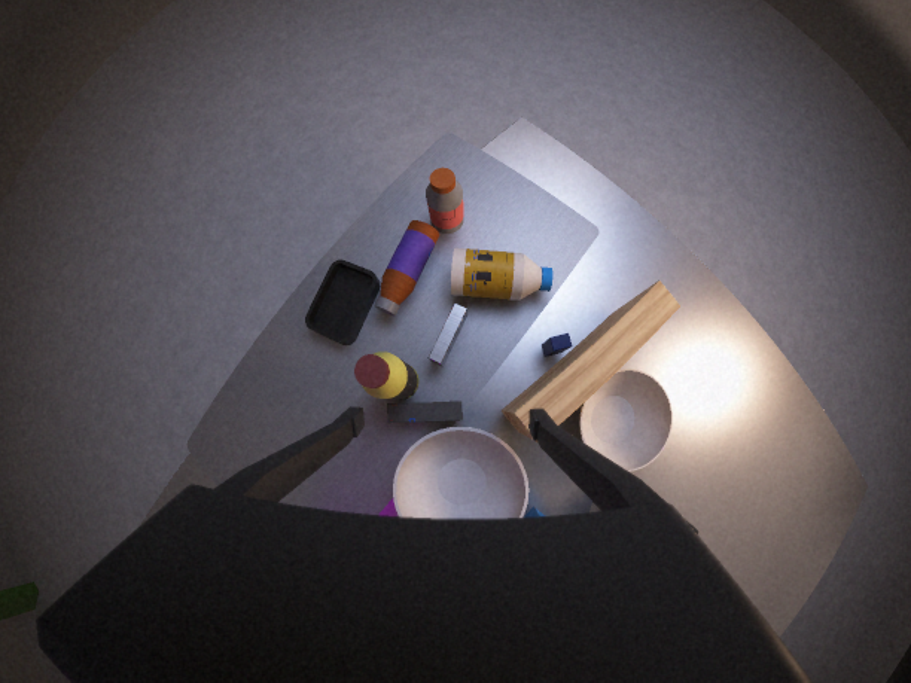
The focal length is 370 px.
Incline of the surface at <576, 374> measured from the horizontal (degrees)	1 degree
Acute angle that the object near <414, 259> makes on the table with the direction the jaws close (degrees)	67 degrees
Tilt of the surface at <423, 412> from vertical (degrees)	90 degrees
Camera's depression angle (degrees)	80 degrees
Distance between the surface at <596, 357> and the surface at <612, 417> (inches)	6.4 inches
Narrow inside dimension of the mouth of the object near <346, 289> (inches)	2.4 inches
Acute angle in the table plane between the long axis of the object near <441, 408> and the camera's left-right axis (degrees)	3 degrees
